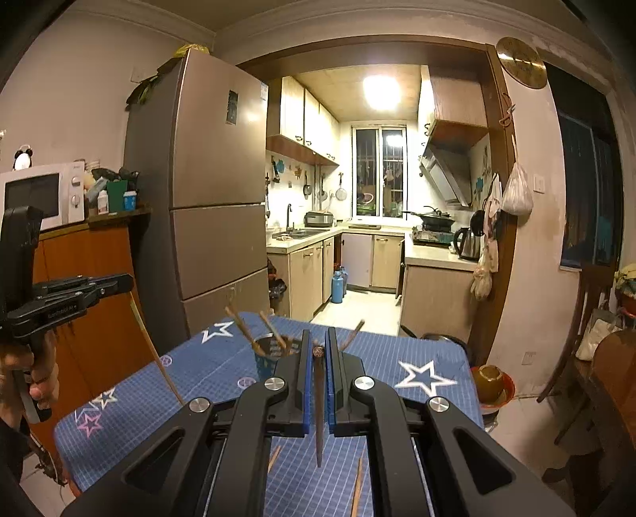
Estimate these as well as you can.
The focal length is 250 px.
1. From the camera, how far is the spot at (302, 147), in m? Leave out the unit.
2.168
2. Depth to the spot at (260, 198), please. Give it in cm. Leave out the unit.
120.6
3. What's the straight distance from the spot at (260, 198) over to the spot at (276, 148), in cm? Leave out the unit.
128.0
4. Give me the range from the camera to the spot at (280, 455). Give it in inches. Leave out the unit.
12.3
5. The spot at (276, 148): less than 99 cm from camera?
No.
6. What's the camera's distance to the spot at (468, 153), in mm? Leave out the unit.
1644
